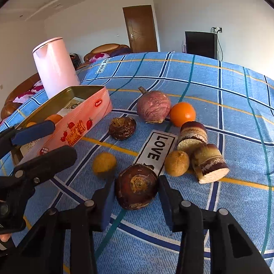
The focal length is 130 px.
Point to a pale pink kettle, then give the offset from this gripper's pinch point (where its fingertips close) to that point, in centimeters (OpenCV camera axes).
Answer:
(55,67), offset (-26.1, -27.5, 18.8)

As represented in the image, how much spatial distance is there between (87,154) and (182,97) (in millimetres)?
199

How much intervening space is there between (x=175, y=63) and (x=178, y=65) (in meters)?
0.01

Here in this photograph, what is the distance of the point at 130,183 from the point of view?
10.1cm

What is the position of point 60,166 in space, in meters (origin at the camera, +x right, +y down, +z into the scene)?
(-0.057, 0.021, 0.083)

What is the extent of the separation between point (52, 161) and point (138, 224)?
88 mm

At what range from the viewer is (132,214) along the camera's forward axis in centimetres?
10.3

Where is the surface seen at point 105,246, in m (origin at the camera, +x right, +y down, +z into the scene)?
(-0.028, 0.096, 0.082)

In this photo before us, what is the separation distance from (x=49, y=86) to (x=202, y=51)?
171.5 cm

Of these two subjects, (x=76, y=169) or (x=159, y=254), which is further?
(x=76, y=169)

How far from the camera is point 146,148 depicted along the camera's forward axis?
0.16m

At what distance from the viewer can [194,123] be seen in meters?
0.13

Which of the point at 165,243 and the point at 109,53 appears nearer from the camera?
the point at 165,243

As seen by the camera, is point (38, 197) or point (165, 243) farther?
point (38, 197)

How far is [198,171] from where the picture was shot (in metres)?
0.11

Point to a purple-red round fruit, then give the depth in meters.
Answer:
[153, 109], 0.161 meters

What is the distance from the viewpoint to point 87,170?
14.5cm

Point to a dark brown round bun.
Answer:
(136, 186)

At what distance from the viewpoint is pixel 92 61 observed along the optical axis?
289.4cm

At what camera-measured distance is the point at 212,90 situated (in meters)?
0.25
